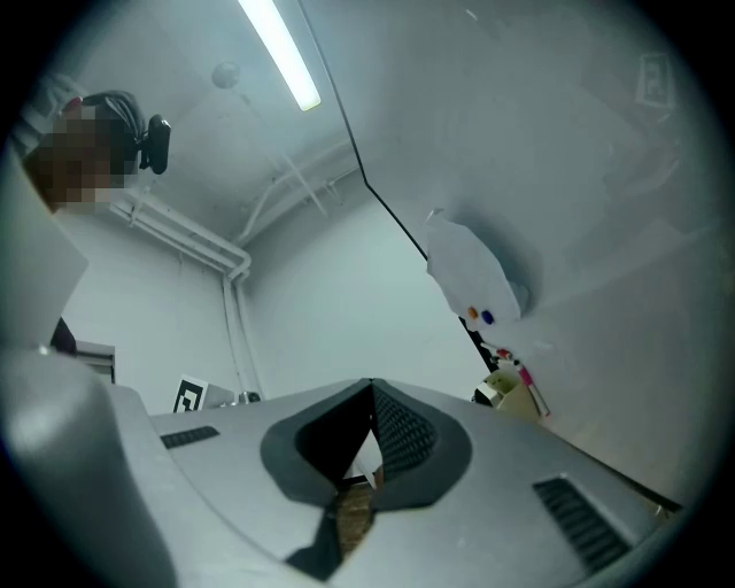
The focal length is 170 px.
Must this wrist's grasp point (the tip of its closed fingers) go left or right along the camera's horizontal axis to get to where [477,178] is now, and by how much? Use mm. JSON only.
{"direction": "right", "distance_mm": 128}

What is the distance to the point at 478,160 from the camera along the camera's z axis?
136 millimetres

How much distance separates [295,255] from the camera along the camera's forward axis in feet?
6.734

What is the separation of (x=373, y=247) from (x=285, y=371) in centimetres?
163.0

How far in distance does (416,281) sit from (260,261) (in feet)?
6.857

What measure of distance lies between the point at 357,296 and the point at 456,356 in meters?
1.063

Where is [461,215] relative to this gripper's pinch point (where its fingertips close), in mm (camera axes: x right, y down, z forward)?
(142, -171, 118)

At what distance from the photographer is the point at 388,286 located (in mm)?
1672

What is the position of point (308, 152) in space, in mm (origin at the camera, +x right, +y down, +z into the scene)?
(-759, -1789, 1735)

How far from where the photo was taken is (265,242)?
226.5cm

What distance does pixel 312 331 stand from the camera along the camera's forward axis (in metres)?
1.712

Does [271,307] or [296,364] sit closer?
[296,364]

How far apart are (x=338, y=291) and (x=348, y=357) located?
2.216 feet

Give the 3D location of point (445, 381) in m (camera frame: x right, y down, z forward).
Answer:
(0.642, 0.733, 1.319)

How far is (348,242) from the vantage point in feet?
6.314

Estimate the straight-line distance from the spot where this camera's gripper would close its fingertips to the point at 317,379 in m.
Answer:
1.708

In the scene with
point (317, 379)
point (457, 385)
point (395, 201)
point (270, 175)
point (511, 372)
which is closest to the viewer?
point (511, 372)

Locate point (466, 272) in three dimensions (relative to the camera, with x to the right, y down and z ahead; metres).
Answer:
(0.169, -0.040, 0.277)

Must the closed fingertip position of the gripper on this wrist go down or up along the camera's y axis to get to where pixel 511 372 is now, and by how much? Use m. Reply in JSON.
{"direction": "down", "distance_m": 0.109}

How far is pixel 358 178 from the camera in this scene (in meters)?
2.204

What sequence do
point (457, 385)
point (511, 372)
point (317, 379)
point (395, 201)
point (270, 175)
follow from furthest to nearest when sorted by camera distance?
point (270, 175)
point (317, 379)
point (457, 385)
point (395, 201)
point (511, 372)

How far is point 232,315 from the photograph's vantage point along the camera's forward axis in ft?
5.368

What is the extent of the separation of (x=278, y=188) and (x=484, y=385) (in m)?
2.697

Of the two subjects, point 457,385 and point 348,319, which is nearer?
point 457,385

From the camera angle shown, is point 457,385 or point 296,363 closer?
point 457,385

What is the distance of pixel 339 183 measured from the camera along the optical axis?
226.2 centimetres

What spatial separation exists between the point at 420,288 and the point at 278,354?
1.644 meters
